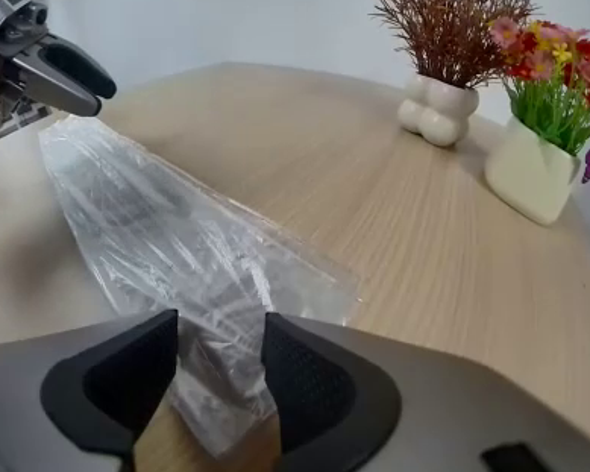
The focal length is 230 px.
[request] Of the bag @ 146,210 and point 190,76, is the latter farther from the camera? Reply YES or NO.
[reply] YES
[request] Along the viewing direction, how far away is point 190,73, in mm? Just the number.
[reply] 544
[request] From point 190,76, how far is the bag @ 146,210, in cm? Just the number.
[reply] 60.6
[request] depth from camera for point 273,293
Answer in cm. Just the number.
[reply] 12.7
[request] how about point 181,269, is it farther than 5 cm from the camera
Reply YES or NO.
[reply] YES
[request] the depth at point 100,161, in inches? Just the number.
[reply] 6.4
